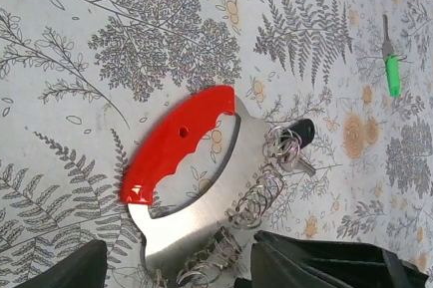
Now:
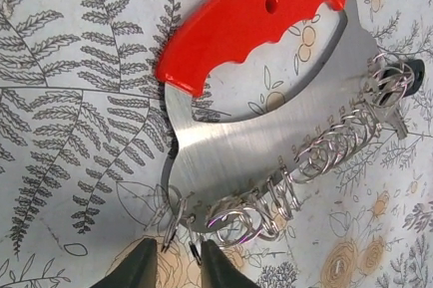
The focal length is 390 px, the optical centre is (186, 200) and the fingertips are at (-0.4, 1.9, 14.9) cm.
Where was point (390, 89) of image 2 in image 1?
[286, 150]
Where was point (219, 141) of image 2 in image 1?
[173, 225]
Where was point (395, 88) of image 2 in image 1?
[289, 149]
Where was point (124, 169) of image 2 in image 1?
[114, 261]
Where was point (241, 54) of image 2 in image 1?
[172, 168]
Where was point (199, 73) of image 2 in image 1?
[148, 190]
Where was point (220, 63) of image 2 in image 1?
[160, 179]
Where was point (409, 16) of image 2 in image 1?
[289, 93]
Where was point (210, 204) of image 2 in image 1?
[177, 268]
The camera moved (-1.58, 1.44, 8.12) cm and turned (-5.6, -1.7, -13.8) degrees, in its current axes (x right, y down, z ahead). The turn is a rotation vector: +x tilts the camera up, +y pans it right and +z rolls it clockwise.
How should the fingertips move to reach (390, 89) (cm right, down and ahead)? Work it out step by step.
Same point in image 1: (286, 150)
Lens distortion: small
Without the rotation = (286, 150) rotated by (5.6, 1.7, 13.8) degrees = (314, 138)
Disparity in x = 314 - 390 = -76 px
Pixels from centre = 314 - 186 = 128 px
Depth = (focal length * move right - pixels from centre * move ahead) / disparity = (390 * (-1.58) - 128 * 8.12) / (-76) = (-616.2 - 1039.36) / (-76) = -1655.56 / (-76) = 21.8 cm
Right of the camera ~ 11.6 cm
Down from the camera ~ -6.3 cm
From the fingertips = (right, down, depth) - fingertips = (11.6, -6.3, 21.8) - (-0.4, 1.9, 14.9) = (12.0, -8.2, 6.9) cm
Would closing now pinch that exact spot? no
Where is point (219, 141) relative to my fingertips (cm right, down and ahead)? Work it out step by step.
Same point in image 1: (173, 225)
Lens distortion: small
Without the rotation = (173, 225) rotated by (5.6, 1.7, 13.8) degrees = (183, 185)
Disparity in y = 185 - 141 = 44 px
Pixels from centre = 185 - 200 = -15 px
Depth = (focal length * move down - pixels from centre * move ahead) / disparity = (390 * 1.44 - (-15) * 8.12) / 44 = (561.6 - (-121.8)) / 44 = 683.4 / 44 = 15.5 cm
Right of the camera = (x - centre x) * depth / focal length = (219 - 186) * 15.5 / 390 = 1.3 cm
Down from the camera = (y - centre y) * depth / focal length = (141 - 200) * 15.5 / 390 = -2.3 cm
From the fingertips = (right, down, depth) - fingertips = (1.3, -2.3, 15.5) - (-0.4, 1.9, 14.9) = (1.7, -4.2, 0.6) cm
Would closing now pinch that exact spot? no
